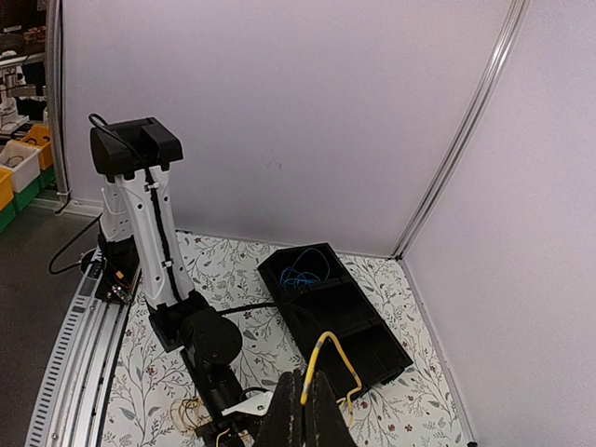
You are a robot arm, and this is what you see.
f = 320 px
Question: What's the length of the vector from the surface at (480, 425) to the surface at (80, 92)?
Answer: 118.5 cm

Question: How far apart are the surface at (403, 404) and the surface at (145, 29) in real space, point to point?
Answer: 95.2 cm

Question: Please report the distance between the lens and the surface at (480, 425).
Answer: 51.7 cm

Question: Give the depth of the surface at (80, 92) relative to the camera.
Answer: 58.5 cm

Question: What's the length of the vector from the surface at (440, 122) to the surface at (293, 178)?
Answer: 40.6 cm

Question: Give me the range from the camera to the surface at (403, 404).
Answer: 55.9 cm

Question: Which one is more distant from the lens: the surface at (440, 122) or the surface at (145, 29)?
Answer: the surface at (440, 122)

